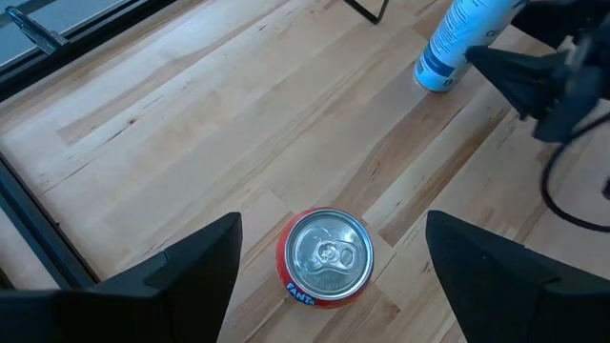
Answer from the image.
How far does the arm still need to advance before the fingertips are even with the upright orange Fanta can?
6.2 centimetres
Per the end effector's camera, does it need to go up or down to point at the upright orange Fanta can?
down
